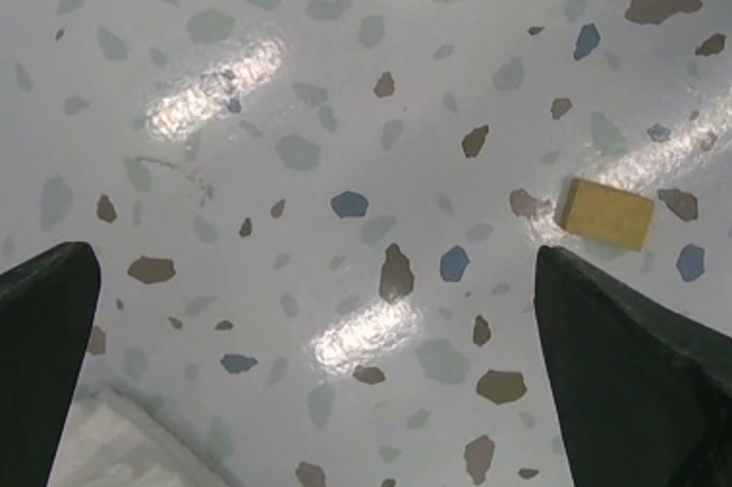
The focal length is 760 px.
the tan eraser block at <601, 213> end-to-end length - 3.4 cm
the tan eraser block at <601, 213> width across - 2.1 cm
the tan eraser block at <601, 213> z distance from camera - 30.7 cm
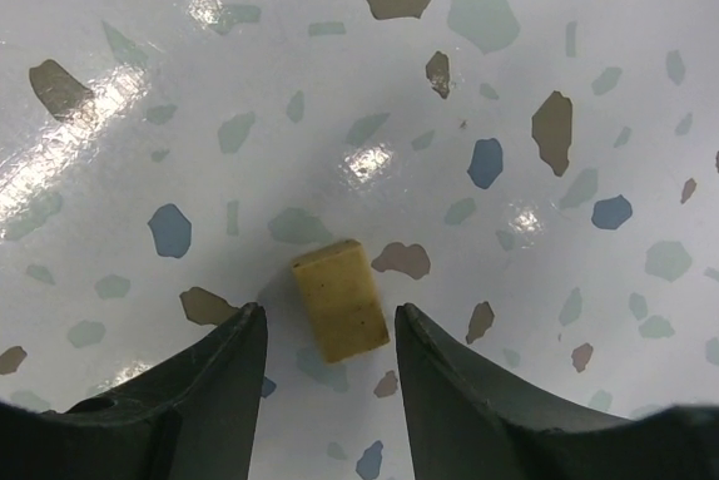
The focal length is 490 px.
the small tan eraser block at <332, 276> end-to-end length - 3.3 cm
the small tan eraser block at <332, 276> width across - 2.1 cm
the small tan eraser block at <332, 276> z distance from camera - 14.3 cm
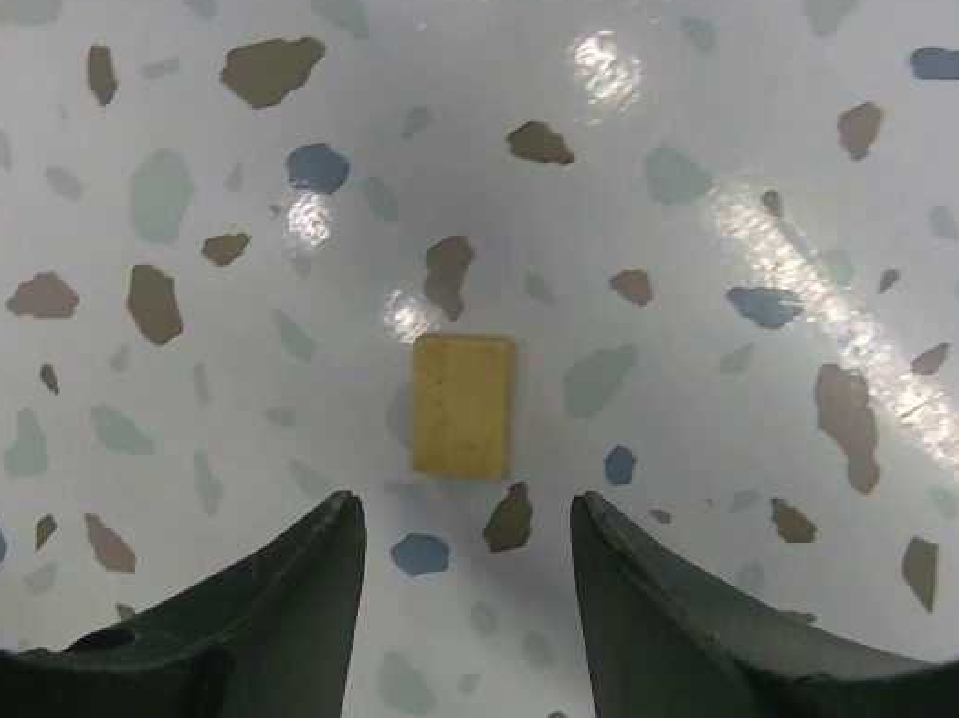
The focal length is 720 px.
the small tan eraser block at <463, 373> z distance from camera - 16.4 cm
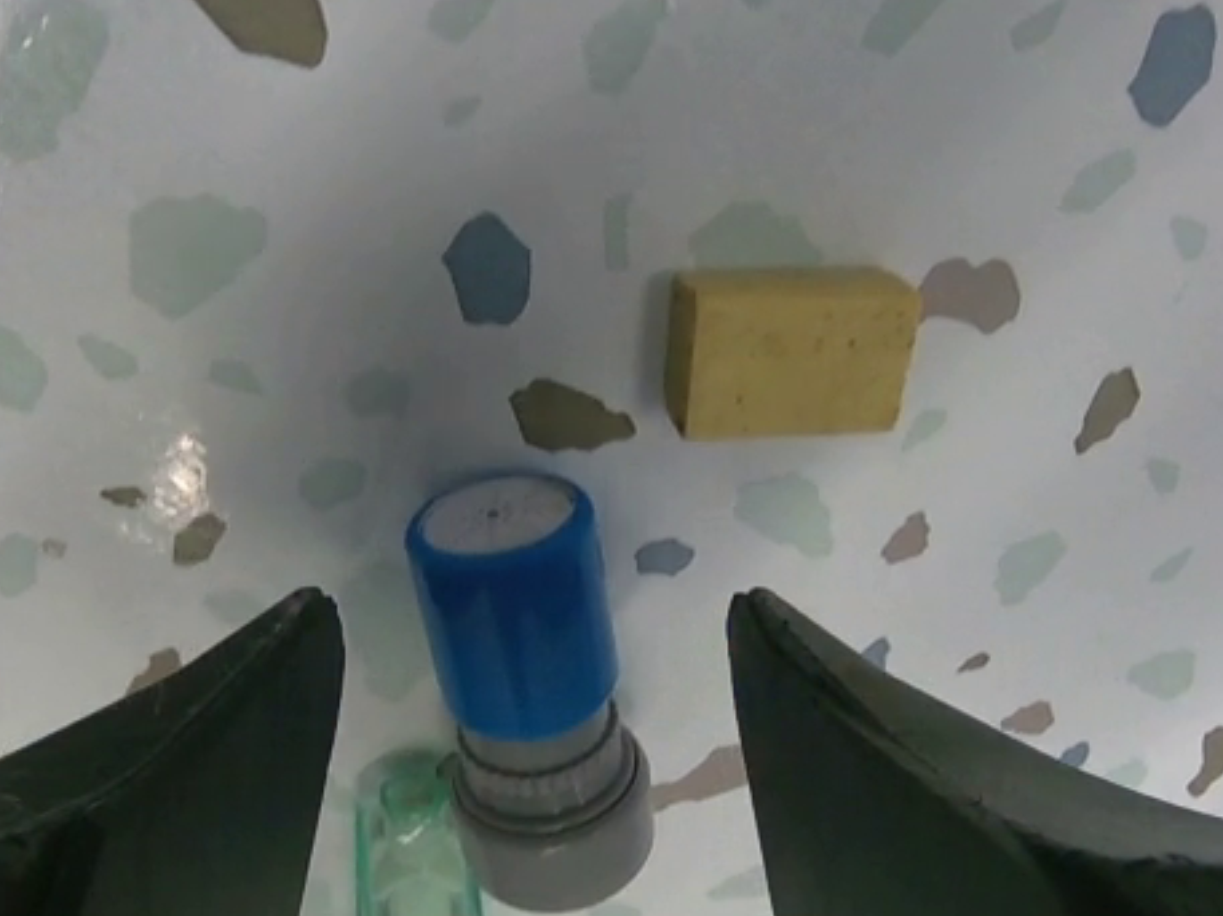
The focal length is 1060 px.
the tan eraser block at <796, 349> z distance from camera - 14.5 cm
